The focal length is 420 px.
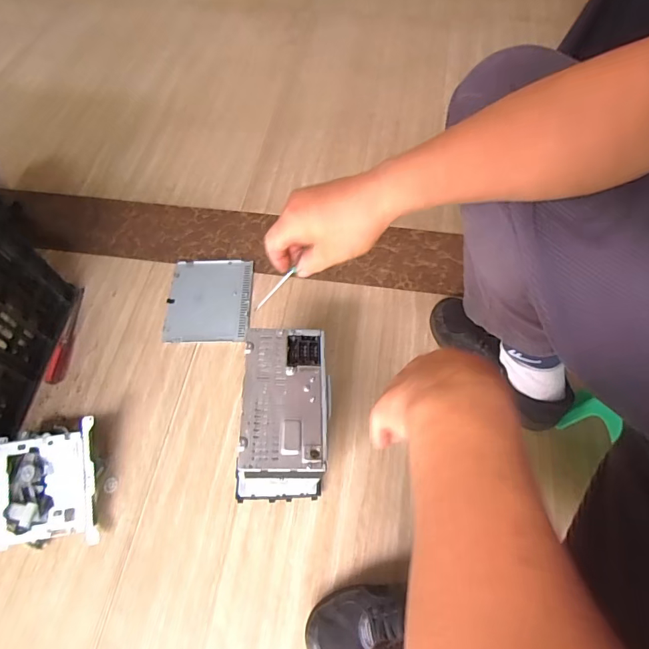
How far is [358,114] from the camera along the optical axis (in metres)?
1.037

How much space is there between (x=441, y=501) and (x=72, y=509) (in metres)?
0.648

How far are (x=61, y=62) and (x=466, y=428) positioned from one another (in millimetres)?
1550

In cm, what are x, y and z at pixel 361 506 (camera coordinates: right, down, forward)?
(5.5, 27.2, 63.3)

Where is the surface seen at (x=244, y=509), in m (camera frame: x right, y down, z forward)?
(-0.122, 0.282, 0.645)

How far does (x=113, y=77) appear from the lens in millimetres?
1218

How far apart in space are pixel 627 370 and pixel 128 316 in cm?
78.9

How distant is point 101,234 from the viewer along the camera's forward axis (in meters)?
0.919

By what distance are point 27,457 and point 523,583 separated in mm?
734

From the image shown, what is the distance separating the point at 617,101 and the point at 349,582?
0.615 meters

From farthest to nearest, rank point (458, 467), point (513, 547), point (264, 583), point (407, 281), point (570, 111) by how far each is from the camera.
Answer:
point (407, 281)
point (264, 583)
point (570, 111)
point (458, 467)
point (513, 547)

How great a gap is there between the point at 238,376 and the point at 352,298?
25.5 centimetres

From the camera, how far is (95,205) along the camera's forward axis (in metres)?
0.970

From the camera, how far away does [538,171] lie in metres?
0.326

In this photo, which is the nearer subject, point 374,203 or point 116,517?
point 374,203

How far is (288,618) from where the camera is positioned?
0.577 m

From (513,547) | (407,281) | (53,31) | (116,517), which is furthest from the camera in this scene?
(53,31)

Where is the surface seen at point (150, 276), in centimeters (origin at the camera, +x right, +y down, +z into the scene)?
(-35.3, -9.8, 86.0)

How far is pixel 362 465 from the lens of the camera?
2.169ft

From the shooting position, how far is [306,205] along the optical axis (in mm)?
360

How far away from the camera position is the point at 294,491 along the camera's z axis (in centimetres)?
62.2

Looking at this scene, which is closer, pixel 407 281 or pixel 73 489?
pixel 73 489

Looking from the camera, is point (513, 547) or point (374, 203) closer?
point (513, 547)
